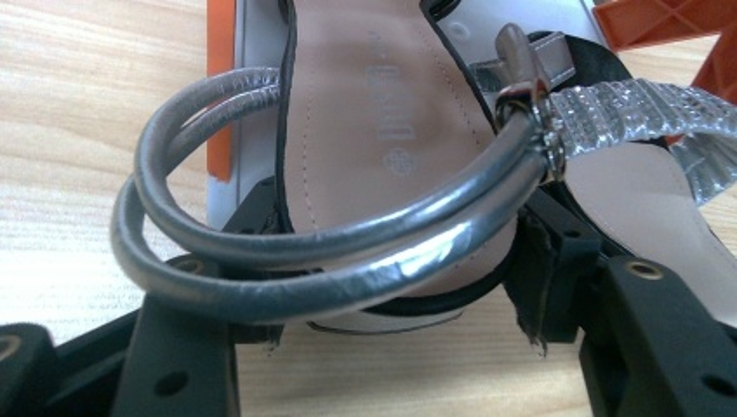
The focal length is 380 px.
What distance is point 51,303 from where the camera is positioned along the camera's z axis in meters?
0.106

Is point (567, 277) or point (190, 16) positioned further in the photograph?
point (190, 16)

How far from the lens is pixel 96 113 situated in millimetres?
131

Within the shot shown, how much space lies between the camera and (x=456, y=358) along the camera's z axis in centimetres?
13.7

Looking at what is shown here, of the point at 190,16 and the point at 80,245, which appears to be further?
the point at 190,16

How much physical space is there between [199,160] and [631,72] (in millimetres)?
287

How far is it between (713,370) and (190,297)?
0.078m

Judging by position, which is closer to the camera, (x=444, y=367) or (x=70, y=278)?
(x=70, y=278)

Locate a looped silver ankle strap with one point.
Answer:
(303,252)

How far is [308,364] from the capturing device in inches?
4.75

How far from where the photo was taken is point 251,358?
0.116 meters

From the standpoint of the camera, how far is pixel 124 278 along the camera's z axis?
114 millimetres

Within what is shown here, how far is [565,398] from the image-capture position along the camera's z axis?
0.145 m

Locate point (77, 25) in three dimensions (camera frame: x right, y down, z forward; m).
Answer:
(-0.111, -0.070, 0.143)

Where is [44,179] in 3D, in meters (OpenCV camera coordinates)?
(-0.102, -0.009, 0.118)

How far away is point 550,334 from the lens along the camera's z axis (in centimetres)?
8.2

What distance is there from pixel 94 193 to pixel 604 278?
14.4cm

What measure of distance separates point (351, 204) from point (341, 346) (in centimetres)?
6.6
